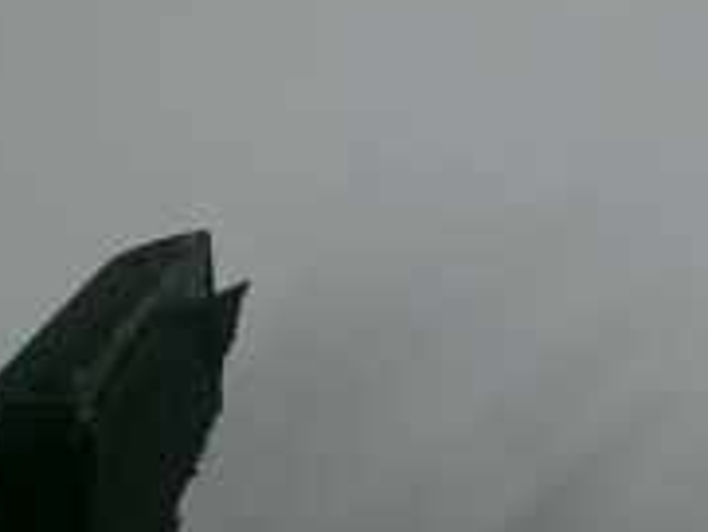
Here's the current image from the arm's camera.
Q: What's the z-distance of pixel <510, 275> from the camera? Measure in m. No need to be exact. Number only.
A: 0.19
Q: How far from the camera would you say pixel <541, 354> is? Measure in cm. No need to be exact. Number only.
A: 18
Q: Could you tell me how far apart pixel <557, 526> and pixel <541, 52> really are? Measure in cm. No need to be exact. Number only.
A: 13
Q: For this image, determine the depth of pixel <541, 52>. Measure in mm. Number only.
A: 235
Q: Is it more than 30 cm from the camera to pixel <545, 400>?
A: No
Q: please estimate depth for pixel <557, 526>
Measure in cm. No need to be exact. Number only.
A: 16
